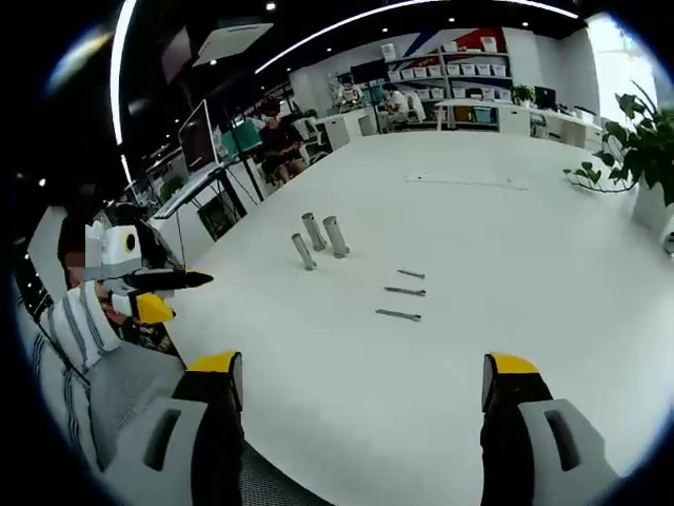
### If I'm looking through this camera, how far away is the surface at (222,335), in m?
Approximately 0.288 m

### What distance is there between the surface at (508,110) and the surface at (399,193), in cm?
Approximately 255.3 cm

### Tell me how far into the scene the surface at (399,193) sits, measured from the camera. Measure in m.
Approximately 0.462 m

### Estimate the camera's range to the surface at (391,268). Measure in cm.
Approximately 30.3 cm

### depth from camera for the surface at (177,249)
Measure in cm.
Approximately 162.7 cm

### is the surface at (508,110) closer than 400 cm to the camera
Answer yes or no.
Yes

